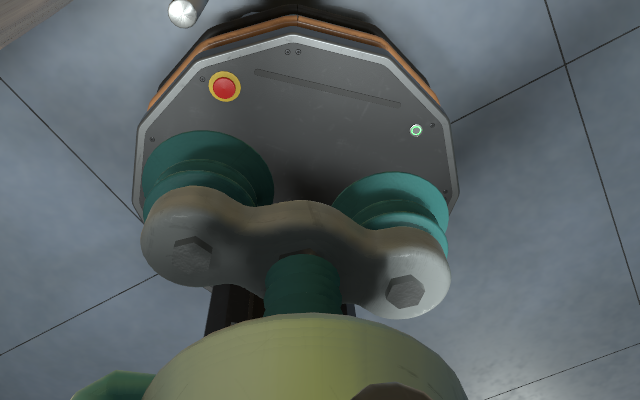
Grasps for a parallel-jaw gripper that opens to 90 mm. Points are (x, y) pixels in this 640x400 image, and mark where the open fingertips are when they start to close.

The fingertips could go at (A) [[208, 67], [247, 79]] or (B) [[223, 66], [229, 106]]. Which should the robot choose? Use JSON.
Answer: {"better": "B", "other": "slips"}

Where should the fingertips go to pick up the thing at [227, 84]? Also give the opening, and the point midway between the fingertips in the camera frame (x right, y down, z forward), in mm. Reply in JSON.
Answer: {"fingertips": [[205, 80], [243, 93]], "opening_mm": 58, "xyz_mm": [-142, -168, 761]}

